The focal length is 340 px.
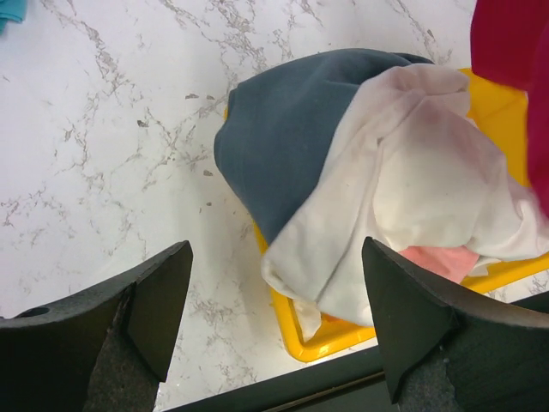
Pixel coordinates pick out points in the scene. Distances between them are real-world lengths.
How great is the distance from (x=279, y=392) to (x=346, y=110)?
0.27 m

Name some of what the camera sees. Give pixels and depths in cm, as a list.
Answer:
- white t-shirt (403, 190): 26.4 cm
- yellow tray (311, 345): 28.5 cm
- slate-blue t-shirt (283, 129): 26.0 cm

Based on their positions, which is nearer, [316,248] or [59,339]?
[59,339]

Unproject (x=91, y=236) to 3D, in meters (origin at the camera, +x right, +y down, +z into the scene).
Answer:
(-0.180, 0.028, 0.319)

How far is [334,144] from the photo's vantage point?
9.20 inches

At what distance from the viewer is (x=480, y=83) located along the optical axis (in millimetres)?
432

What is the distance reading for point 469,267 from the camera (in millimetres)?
315

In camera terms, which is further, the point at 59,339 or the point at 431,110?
the point at 431,110

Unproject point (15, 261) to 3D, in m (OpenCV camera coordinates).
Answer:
(-0.239, 0.049, 0.300)

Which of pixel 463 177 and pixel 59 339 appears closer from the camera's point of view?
pixel 59 339

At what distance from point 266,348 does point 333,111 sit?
0.770 feet

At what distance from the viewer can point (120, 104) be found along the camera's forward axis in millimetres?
354

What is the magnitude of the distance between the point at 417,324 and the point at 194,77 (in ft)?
1.20

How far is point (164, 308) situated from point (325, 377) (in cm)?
28.4

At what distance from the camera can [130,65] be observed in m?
0.37

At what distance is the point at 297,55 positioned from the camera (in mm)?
420

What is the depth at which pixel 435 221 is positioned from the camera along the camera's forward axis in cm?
27.4

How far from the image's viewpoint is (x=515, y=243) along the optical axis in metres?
0.29
